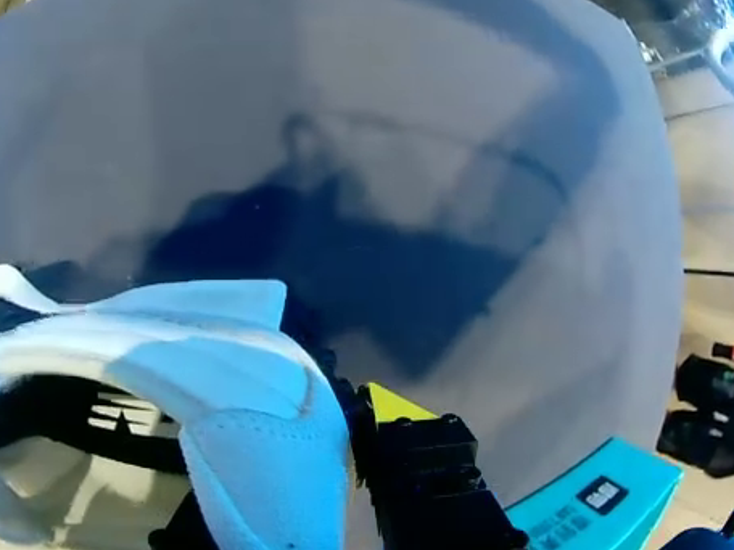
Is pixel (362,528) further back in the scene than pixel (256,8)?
Yes
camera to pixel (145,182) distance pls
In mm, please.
The camera is separated from pixel (145,182) by 191 mm.
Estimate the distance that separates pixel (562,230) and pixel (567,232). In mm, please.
The direct distance between pixel (562,230) and pixel (567,232) works out to 8 mm.
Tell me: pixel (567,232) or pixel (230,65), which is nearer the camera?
Of pixel (567,232) and pixel (230,65), nearest the camera position is pixel (230,65).
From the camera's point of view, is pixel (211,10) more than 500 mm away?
No
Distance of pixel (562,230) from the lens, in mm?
Pixel (562,230) sits 292 mm from the camera.
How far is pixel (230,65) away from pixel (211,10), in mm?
Going straight from pixel (230,65) to pixel (211,10) covers 63 mm.
